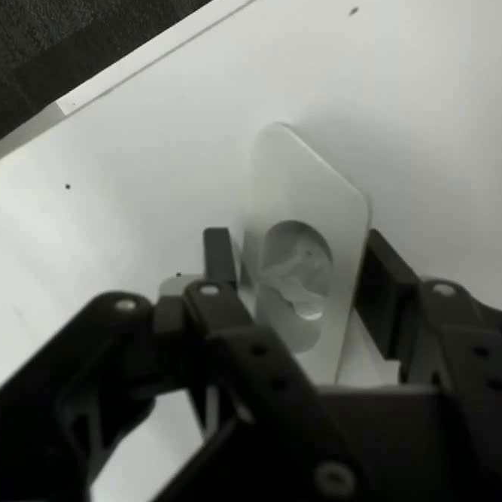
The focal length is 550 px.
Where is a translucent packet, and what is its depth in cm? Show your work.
Pixel: (314, 179)
Opposite edges: (241, 245), (361, 262)
Span in pixels = √((361 - 241)² + (262 - 245)²) = 121 px
True span ≈ 3.5 cm
Depth = focal length · true span / span in pixels = 550 · 3.5 / 121 = 15.9 cm
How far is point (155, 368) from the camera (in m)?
0.117
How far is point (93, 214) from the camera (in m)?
0.172
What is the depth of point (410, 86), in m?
0.149
